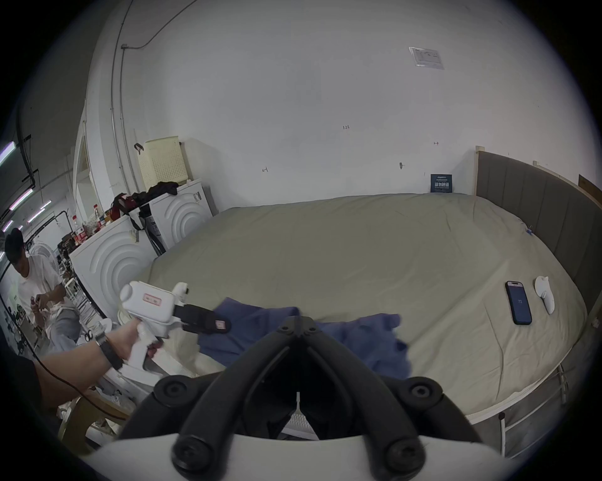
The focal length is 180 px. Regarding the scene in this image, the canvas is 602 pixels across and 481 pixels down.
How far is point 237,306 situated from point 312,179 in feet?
3.486

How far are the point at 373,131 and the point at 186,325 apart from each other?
1.295 meters

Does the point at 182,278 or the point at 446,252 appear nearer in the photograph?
the point at 446,252

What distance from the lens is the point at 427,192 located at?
40.30 inches

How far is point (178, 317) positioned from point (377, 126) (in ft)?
4.306

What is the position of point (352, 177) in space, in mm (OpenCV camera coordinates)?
(355, -435, 1140)

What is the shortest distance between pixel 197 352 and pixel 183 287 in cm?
17.8

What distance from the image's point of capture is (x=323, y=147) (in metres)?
1.094

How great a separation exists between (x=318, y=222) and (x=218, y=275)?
1.647 feet

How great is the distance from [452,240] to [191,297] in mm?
943

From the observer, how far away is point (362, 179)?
44.36 inches

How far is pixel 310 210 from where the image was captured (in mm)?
1010

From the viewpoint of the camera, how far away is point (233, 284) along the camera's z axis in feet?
1.794

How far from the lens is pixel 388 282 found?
1.403ft

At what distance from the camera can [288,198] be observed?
1353 mm

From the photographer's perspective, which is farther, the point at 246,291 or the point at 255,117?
the point at 255,117

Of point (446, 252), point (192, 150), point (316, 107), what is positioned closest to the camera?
point (446, 252)

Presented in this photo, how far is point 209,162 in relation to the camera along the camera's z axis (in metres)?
1.372

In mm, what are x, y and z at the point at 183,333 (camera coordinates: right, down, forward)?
(-326, 257, 380)

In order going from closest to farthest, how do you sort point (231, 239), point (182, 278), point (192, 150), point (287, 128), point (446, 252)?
point (446, 252) < point (182, 278) < point (231, 239) < point (287, 128) < point (192, 150)

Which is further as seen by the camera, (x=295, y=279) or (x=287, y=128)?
(x=287, y=128)

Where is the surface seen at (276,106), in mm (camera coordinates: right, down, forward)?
(-171, -943, 1011)

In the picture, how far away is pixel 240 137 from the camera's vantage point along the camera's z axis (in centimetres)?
119.4
